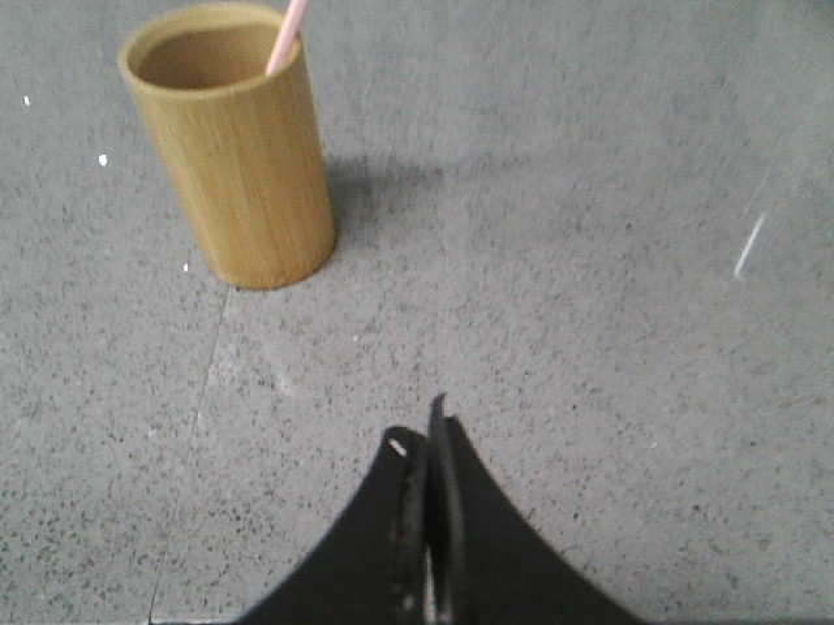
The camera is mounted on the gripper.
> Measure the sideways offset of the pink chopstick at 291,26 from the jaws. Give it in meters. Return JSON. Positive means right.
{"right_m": -0.059}
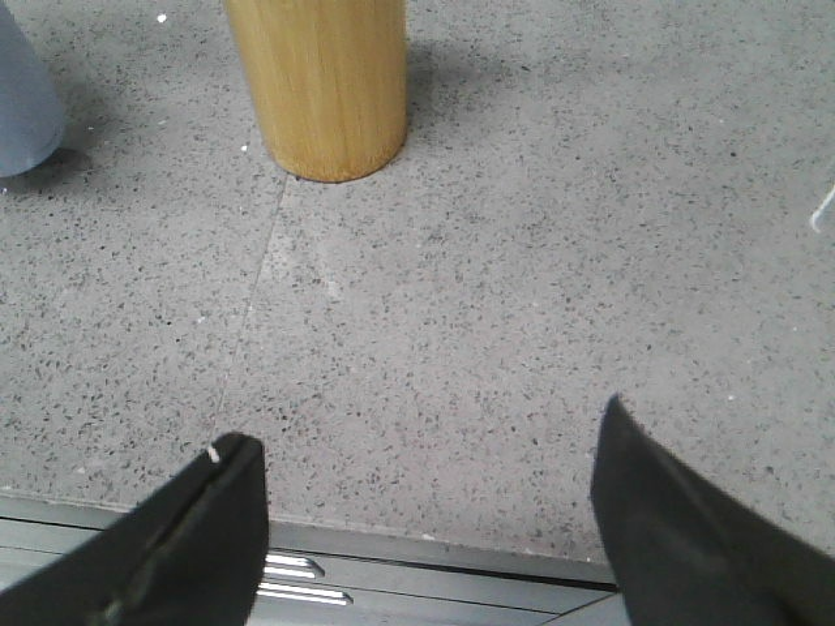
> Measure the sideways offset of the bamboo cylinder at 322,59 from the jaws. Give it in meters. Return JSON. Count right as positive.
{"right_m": -0.043}
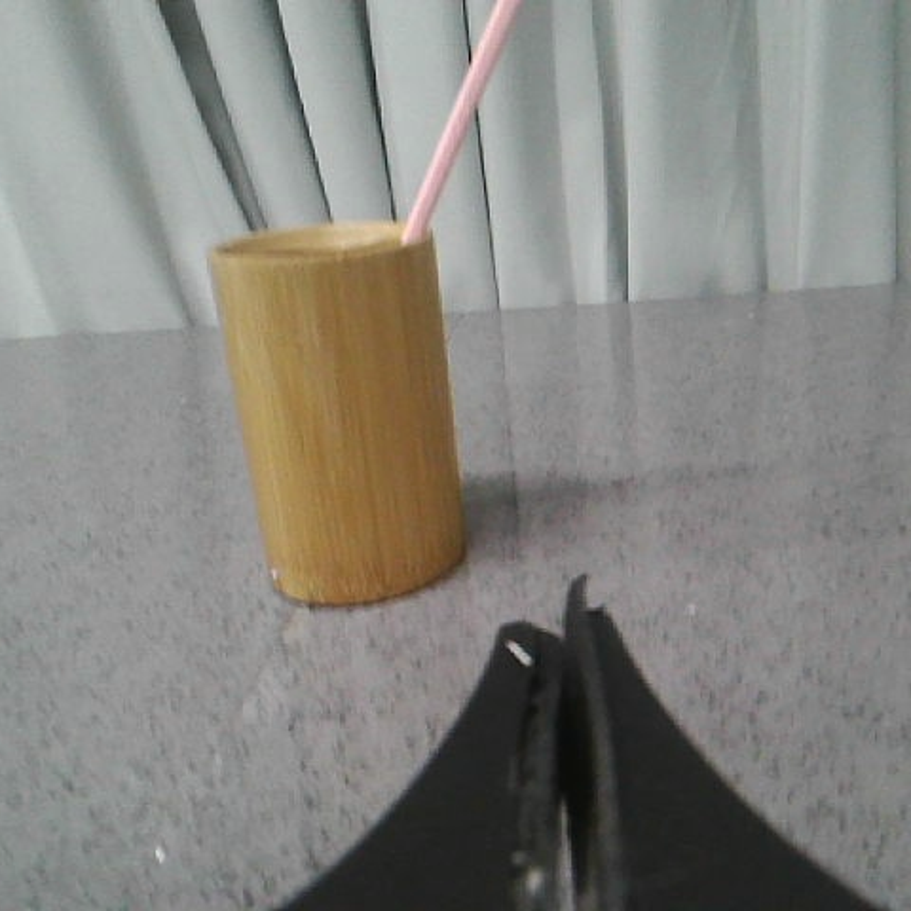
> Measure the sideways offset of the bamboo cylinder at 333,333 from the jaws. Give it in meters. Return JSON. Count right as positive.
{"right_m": -0.075}
